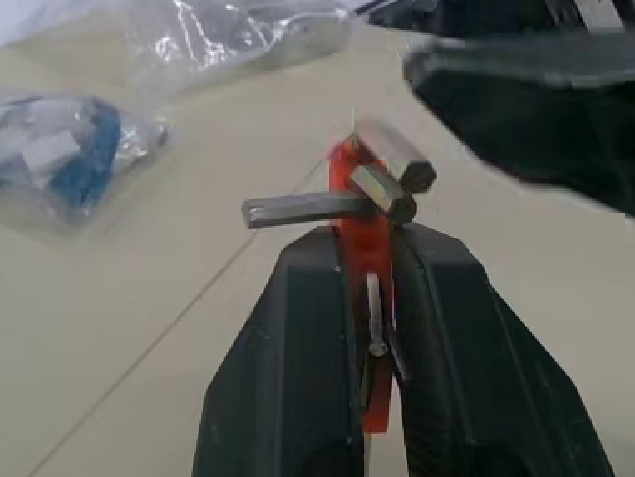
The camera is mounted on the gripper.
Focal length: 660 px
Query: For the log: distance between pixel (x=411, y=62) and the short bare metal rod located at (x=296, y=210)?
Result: Around 1.1 inches
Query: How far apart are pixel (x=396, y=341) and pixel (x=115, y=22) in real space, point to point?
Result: Around 20.6 inches
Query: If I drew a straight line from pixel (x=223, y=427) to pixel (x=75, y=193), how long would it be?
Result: Around 14.3 inches
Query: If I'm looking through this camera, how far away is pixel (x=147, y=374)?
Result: Around 12.2 inches
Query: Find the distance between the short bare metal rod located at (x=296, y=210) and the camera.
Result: Around 3.6 inches
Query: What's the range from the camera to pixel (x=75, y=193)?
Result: Around 15.6 inches
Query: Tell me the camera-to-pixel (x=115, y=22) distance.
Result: Around 21.1 inches
